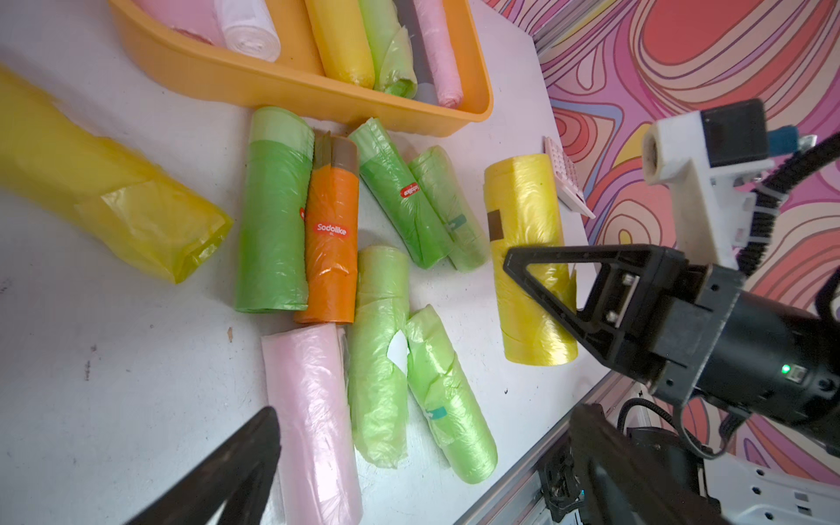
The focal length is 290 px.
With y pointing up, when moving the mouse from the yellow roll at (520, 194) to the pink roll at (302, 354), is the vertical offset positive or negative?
negative
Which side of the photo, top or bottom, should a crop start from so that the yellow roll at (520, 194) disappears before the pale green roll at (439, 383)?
top
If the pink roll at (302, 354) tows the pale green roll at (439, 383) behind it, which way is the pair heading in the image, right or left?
left
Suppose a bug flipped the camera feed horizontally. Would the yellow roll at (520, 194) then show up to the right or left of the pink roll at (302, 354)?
left
